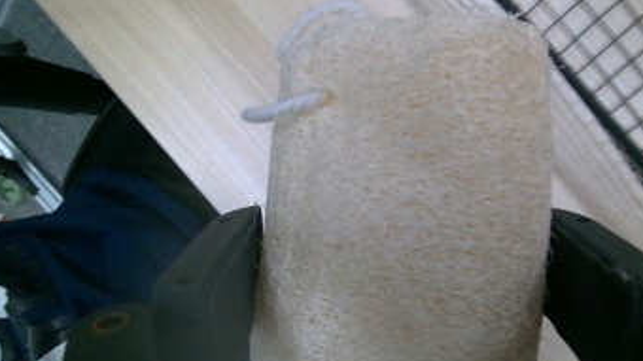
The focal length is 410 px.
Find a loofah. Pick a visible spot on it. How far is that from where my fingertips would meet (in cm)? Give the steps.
Where the fingertips would meet: at (393, 231), depth ≈ 11.2 cm
Loofah: at (405, 199), depth ≈ 6.0 cm
Ahead = object depth − fingertip depth = 6.0 − 11.2 = -5.2 cm
Right of the fingertips ≈ -0.2 cm
Down from the fingertips ≈ -0.8 cm
Total distance = √(ahead² + right² + down²) = √((-5.2)² + (-0.2)² + (-0.8)²) = 5.3 cm
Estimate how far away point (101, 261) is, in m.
0.360
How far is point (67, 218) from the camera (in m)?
0.378
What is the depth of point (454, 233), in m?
0.060
